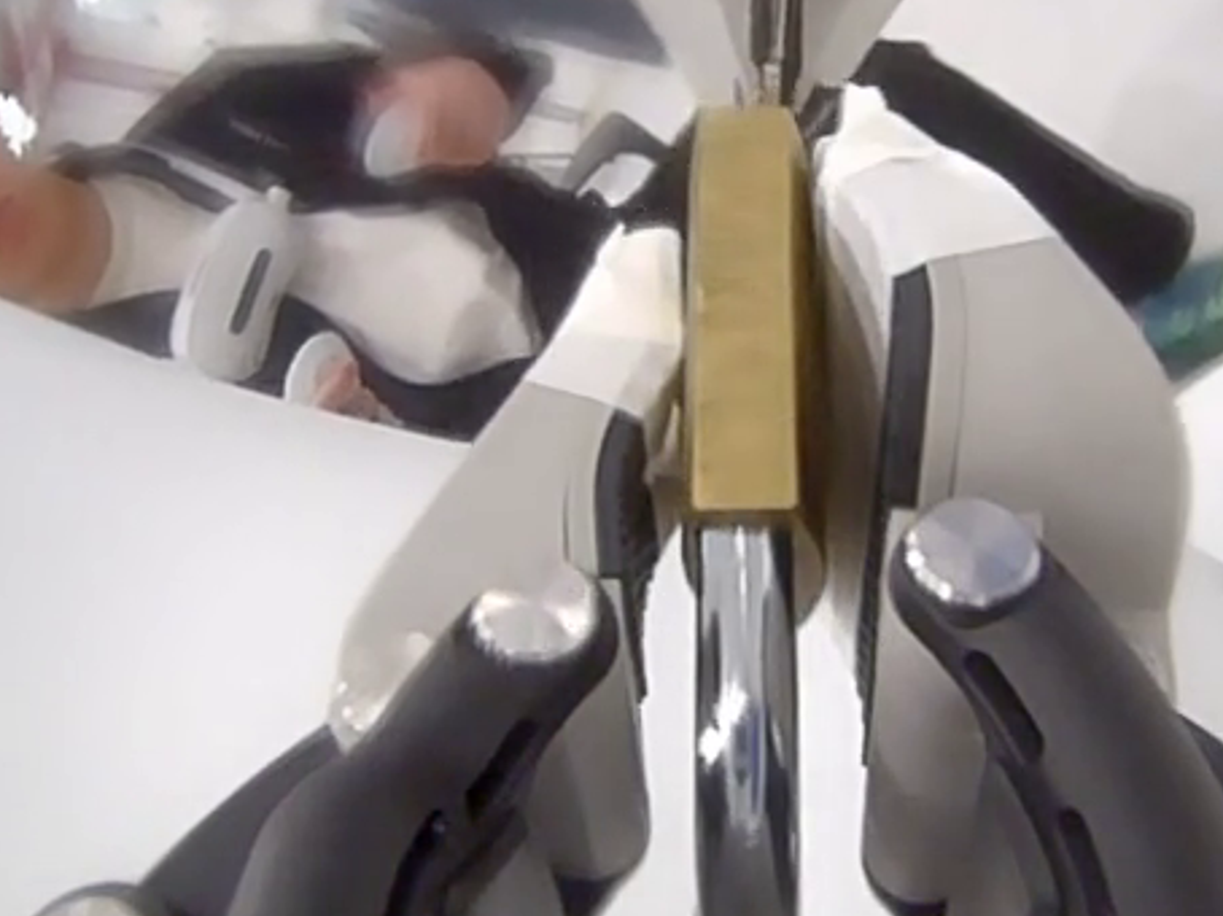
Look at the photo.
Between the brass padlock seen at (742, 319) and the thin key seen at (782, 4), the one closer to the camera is the brass padlock.
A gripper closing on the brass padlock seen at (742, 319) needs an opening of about 1.1cm.
